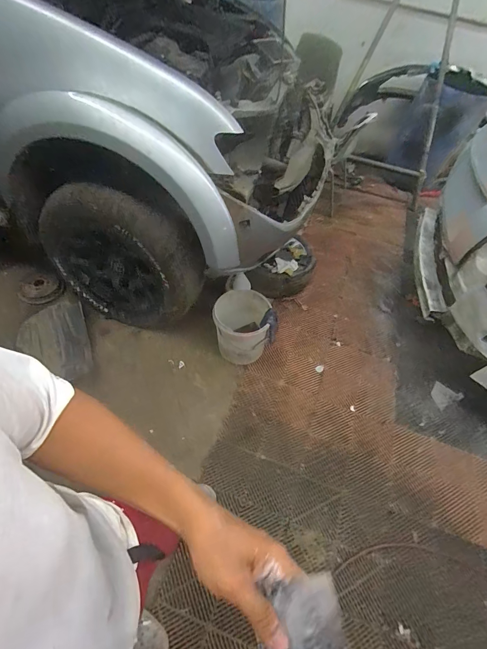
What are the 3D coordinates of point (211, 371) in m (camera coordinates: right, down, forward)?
(-0.165, 0.248, 1.703)

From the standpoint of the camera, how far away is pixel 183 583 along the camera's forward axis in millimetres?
1151

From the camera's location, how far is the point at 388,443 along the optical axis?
5.180ft

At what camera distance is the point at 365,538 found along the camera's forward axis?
132.7 centimetres

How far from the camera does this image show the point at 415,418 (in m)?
1.651

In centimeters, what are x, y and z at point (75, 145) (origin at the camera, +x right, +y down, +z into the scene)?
(-58.4, -62.4, 113.6)

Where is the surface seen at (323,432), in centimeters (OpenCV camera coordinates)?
(39.4, 52.9, 159.5)

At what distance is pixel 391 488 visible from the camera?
4.775 feet

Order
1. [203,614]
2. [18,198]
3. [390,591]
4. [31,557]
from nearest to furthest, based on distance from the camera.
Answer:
[31,557]
[203,614]
[390,591]
[18,198]

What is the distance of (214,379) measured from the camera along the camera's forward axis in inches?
66.28

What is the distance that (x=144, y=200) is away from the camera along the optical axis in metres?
1.295

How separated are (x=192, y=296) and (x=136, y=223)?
0.409 m

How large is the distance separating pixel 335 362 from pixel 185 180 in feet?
4.070

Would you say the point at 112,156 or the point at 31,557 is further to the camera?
the point at 112,156

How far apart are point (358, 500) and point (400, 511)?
187mm

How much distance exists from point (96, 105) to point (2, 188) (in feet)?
2.161

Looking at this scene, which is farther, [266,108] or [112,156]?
[266,108]

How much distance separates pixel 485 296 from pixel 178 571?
1.553 m

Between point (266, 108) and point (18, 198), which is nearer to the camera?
point (266, 108)

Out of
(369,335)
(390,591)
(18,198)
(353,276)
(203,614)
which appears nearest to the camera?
(203,614)

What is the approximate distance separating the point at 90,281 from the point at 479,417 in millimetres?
2104

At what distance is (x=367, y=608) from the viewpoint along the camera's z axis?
3.922ft

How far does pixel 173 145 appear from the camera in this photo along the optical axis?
1.093 metres
